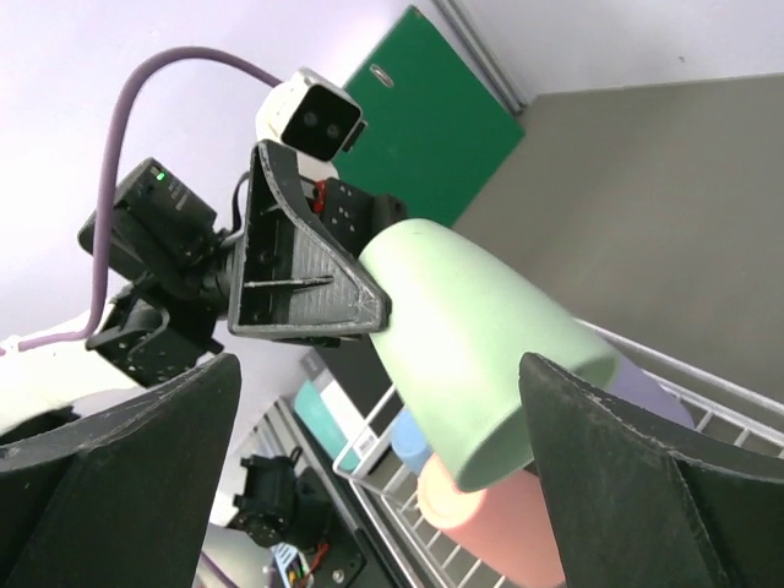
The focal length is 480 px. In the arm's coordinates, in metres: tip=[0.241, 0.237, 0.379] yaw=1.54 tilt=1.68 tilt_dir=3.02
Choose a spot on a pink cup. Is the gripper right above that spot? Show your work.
Pink cup: at (499, 523)
Where the gripper would land: (450, 419)
Offset right in the picture ≈ -0.075 m (measured in the arm's xy plane; from this camera angle, the point appears right of the landing spot)
Offset up in the picture ≈ 0.042 m (measured in the arm's xy plane; from this camera angle, the point appears below the landing spot)
Picture right, in the arm's axes = (cos(yaw), sin(yaw)) = (cos(1.54), sin(1.54)) = (0.031, 1.000)
Picture up, in the arm's axes = (-sin(yaw), cos(yaw)) = (-1.000, 0.031)
Move = offset right × picture right + offset up × picture up = -0.075 × (0.031, 1.000) + 0.042 × (-1.000, 0.031) = (-0.044, -0.074) m
New position = tip + move = (0.241, 0.237) + (-0.044, -0.074) = (0.197, 0.163) m
Distance to move = √((-0.044)² + (-0.074)²) = 0.086 m
Lined up (within 0.02 m)? 0.086 ≥ 0.02, so no
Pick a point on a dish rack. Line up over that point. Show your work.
Dish rack: at (730, 413)
Where the gripper would land: (450, 419)
Offset right in the picture ≈ 0.086 m
Offset up in the picture ≈ 0.110 m
Picture right, in the arm's axes = (cos(yaw), sin(yaw)) = (cos(1.54), sin(1.54)) = (0.031, 1.000)
Picture up, in the arm's axes = (-sin(yaw), cos(yaw)) = (-1.000, 0.031)
Move = offset right × picture right + offset up × picture up = 0.086 × (0.031, 1.000) + 0.110 × (-1.000, 0.031) = (-0.107, 0.089) m
New position = tip + move = (0.241, 0.237) + (-0.107, 0.089) = (0.134, 0.326) m
Distance to move = √((-0.107)² + 0.089²) = 0.139 m
Lined up before the move (within 0.02 m)? 0.139 ≥ 0.02, so no
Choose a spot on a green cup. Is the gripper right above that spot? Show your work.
Green cup: at (467, 317)
Where the gripper would land: (450, 419)
Offset right in the picture ≈ 0.019 m
Offset up in the picture ≈ 0.030 m
Picture right, in the arm's axes = (cos(yaw), sin(yaw)) = (cos(1.54), sin(1.54)) = (0.031, 1.000)
Picture up, in the arm's axes = (-sin(yaw), cos(yaw)) = (-1.000, 0.031)
Move = offset right × picture right + offset up × picture up = 0.019 × (0.031, 1.000) + 0.030 × (-1.000, 0.031) = (-0.029, 0.020) m
New position = tip + move = (0.241, 0.237) + (-0.029, 0.020) = (0.212, 0.257) m
Distance to move = √((-0.029)² + 0.020²) = 0.035 m
Lined up (within 0.02 m)? 0.035 ≥ 0.02, so no
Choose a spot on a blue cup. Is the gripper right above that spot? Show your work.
Blue cup: at (409, 444)
Where the gripper would land: (450, 419)
Offset right in the picture ≈ -0.145 m
Offset up in the picture ≈ 0.127 m (measured in the arm's xy plane; from this camera angle, the point appears below the landing spot)
Picture right, in the arm's axes = (cos(yaw), sin(yaw)) = (cos(1.54), sin(1.54)) = (0.031, 1.000)
Picture up, in the arm's axes = (-sin(yaw), cos(yaw)) = (-1.000, 0.031)
Move = offset right × picture right + offset up × picture up = -0.145 × (0.031, 1.000) + 0.127 × (-1.000, 0.031) = (-0.131, -0.141) m
New position = tip + move = (0.241, 0.237) + (-0.131, -0.141) = (0.110, 0.096) m
Distance to move = √((-0.131)² + (-0.141)²) = 0.192 m
Lined up (within 0.02 m)? 0.192 ≥ 0.02, so no
